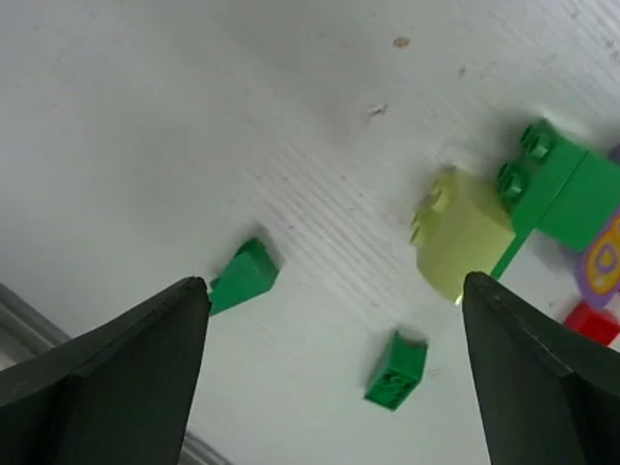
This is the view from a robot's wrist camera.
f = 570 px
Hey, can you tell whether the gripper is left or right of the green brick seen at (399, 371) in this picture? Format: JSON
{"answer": "left"}
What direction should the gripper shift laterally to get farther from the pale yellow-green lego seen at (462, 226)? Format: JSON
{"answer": "left"}
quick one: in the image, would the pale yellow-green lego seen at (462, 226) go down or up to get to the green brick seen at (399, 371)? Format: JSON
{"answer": "down"}
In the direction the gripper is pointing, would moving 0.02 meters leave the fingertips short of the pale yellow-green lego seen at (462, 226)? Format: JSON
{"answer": true}
